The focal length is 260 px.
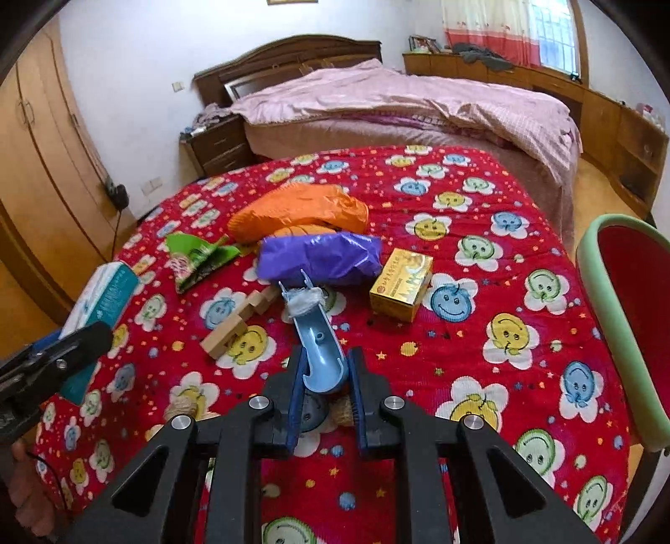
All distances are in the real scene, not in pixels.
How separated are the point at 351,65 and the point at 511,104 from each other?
86.34 inches

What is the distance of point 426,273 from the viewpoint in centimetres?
14.3

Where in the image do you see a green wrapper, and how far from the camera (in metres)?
(197,260), 0.219 metres

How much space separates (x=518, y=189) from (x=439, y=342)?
0.218 metres

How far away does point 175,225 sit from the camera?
0.307 m

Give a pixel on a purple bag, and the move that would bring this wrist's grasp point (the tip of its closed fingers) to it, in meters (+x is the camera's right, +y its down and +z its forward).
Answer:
[320, 257], offset (-0.006, -0.053, 0.025)

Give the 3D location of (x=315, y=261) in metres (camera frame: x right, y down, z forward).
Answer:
(-0.008, -0.015, 0.154)

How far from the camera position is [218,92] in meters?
1.471

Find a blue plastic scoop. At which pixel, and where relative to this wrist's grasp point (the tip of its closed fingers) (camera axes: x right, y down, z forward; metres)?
(316, 335), offset (-0.008, -0.012, 0.001)

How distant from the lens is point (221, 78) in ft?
4.624

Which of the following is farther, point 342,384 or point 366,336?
point 366,336

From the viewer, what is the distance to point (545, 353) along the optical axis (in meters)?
0.106

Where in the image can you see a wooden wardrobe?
[46,168]

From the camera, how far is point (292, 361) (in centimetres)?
10.4

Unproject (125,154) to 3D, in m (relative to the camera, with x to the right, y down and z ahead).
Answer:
(-1.527, -0.995, 1.301)

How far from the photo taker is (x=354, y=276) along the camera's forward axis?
15.4 centimetres

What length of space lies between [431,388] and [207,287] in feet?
0.597

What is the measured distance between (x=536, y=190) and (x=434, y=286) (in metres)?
0.628

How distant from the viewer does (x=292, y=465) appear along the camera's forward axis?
0.336ft

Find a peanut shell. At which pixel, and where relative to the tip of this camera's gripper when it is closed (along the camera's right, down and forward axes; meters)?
[341, 412], offset (0.005, 0.022, -0.019)

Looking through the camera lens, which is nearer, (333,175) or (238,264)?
(238,264)

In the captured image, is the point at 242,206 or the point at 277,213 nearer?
the point at 277,213

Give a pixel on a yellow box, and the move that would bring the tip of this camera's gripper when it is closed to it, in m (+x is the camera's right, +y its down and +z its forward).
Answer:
(402, 283), offset (0.040, -0.038, 0.013)
